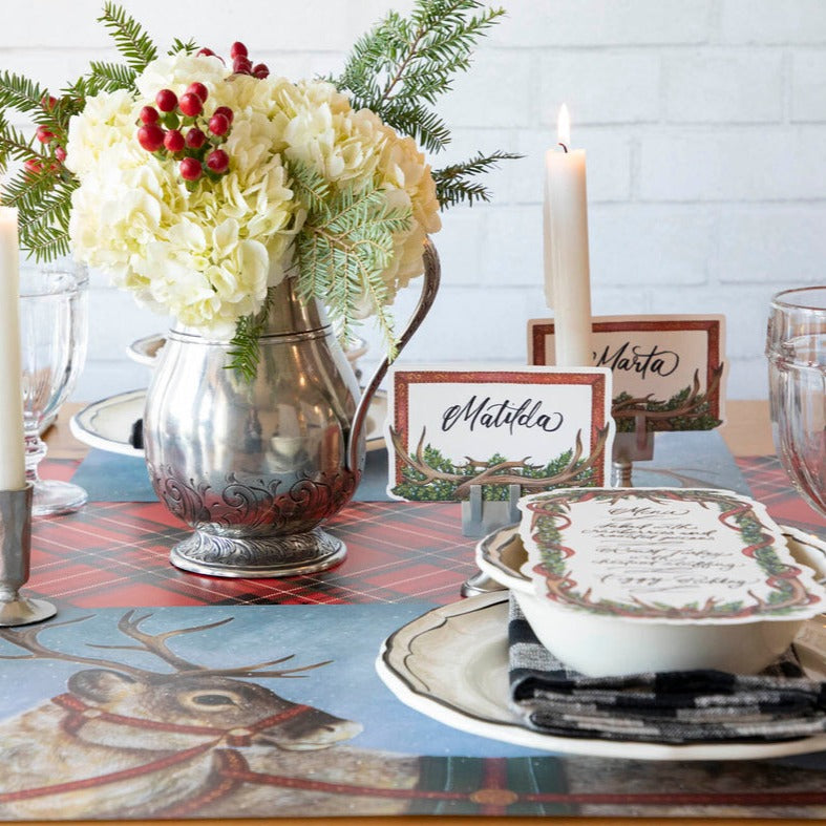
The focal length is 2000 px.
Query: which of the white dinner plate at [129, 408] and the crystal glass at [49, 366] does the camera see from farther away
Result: The white dinner plate
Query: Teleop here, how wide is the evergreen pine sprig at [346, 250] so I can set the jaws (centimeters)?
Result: Roughly 6 cm
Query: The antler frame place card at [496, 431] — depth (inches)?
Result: Roughly 44 in
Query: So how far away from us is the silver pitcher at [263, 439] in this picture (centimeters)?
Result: Roughly 111 cm
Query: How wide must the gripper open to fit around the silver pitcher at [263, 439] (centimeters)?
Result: Roughly 13 cm
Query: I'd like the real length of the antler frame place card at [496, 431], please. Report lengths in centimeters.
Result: Roughly 13 cm
